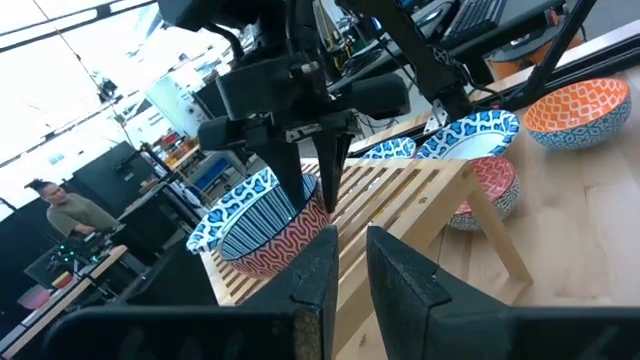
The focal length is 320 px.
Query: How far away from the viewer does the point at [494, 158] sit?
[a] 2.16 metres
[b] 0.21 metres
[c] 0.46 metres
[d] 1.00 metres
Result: [c] 0.46 metres
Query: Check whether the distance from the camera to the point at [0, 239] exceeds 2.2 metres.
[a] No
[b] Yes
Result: [b] Yes
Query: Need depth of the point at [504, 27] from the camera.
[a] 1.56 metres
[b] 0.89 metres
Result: [b] 0.89 metres
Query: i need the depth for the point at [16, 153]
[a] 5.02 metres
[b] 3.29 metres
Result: [b] 3.29 metres
